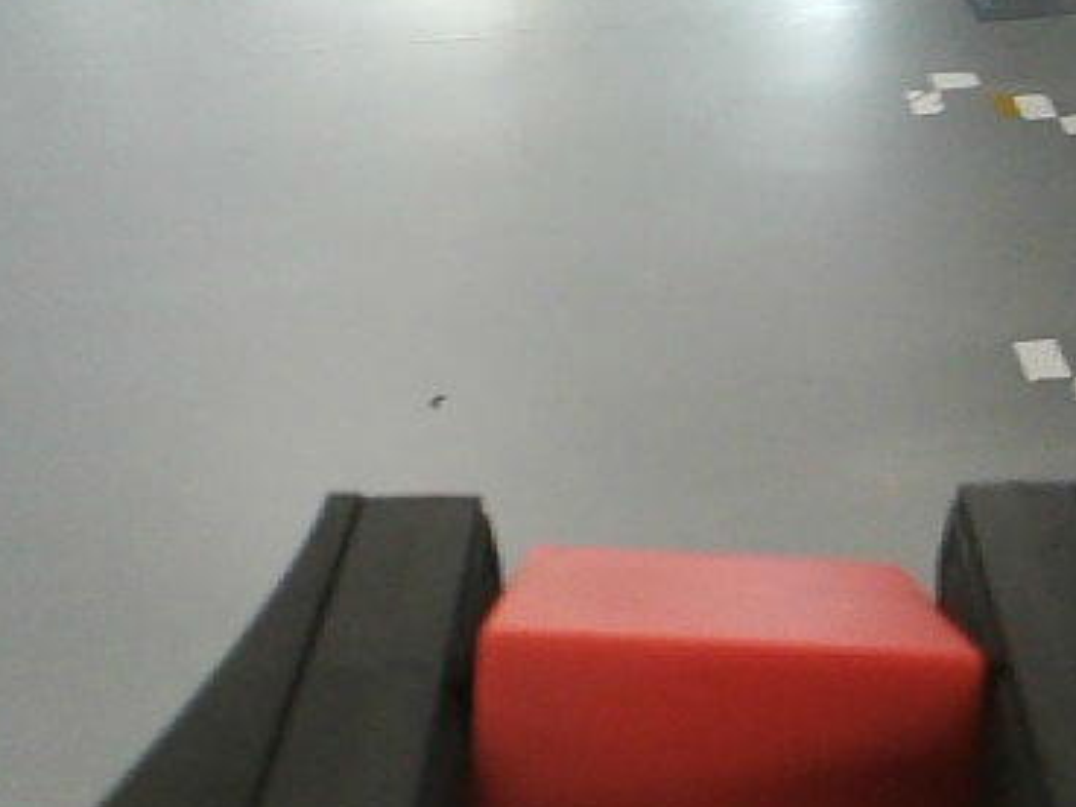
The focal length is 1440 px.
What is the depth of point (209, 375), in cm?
166.7
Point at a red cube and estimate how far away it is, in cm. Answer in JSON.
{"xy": [723, 744], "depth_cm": 9.4}
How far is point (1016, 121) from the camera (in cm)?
205.8
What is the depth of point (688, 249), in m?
1.833
